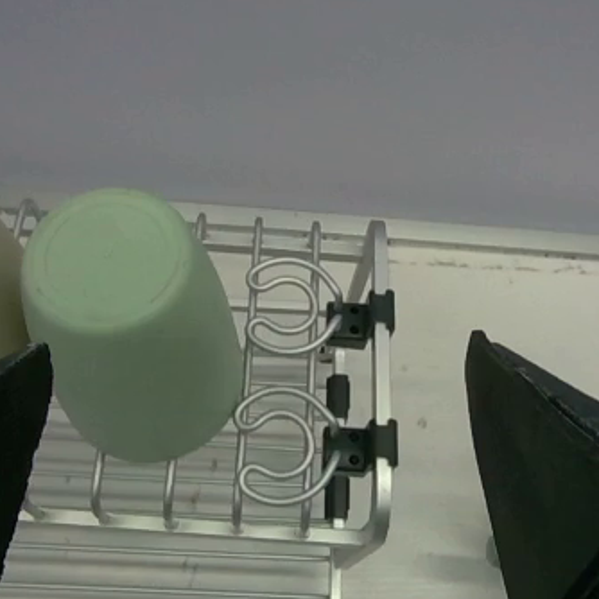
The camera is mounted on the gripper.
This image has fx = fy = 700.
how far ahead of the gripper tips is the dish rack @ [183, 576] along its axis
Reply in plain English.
Moving straight along its axis, the tool tip reaches the level of the dish rack @ [183, 576] after 8.6 centimeters.
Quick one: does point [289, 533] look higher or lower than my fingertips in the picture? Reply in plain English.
Point [289, 533] is lower in the picture.
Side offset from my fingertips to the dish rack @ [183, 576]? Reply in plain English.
Lining my fingers up with the dish rack @ [183, 576] takes a sideways move of 7.0 centimeters to the left.
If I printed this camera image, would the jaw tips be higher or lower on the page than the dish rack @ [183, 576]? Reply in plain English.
The jaw tips are higher in the camera image.
